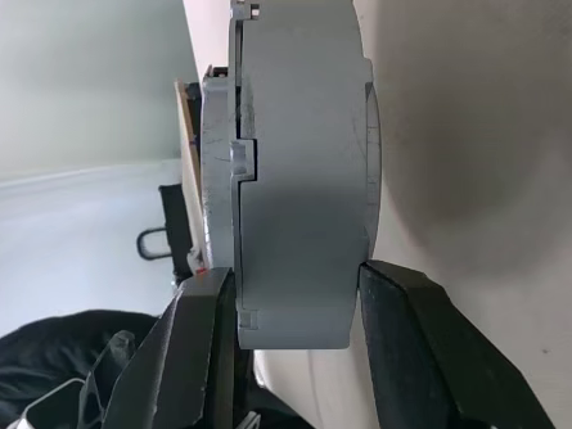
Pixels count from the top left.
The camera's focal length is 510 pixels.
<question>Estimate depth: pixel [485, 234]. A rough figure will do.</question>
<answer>About 13 cm</answer>
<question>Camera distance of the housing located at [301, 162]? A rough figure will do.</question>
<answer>About 9 cm</answer>
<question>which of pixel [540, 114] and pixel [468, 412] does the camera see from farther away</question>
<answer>Pixel [540, 114]</answer>
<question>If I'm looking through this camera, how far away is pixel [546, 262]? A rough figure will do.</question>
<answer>About 11 cm</answer>
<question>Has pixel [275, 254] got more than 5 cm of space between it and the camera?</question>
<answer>Yes</answer>
